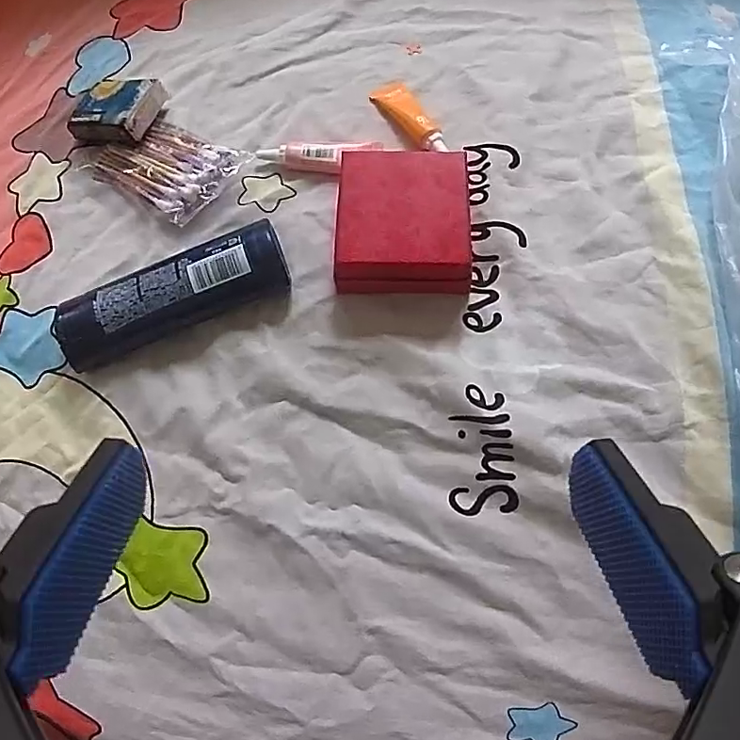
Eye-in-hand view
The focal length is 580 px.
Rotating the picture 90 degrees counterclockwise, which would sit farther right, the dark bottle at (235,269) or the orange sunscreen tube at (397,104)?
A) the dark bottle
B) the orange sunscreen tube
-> A
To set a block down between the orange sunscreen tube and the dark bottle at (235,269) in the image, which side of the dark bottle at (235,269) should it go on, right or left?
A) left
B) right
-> B
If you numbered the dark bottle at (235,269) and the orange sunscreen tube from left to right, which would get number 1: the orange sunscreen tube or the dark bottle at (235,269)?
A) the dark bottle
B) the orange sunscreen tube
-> A
